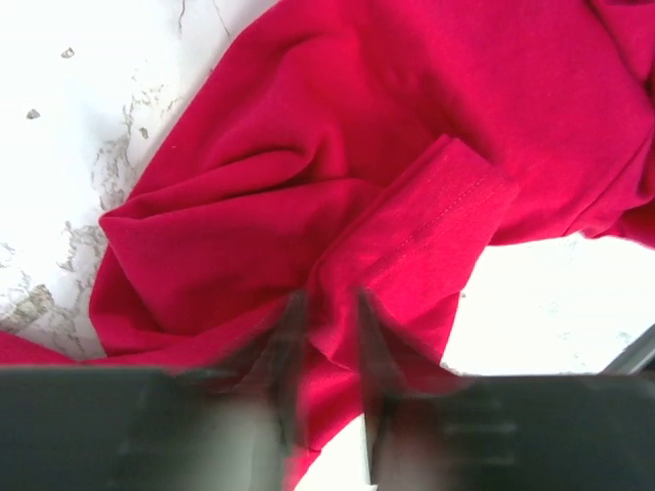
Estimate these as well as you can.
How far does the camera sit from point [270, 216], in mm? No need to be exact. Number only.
145

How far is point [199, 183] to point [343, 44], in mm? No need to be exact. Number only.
75

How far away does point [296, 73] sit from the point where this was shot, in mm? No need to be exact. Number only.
145

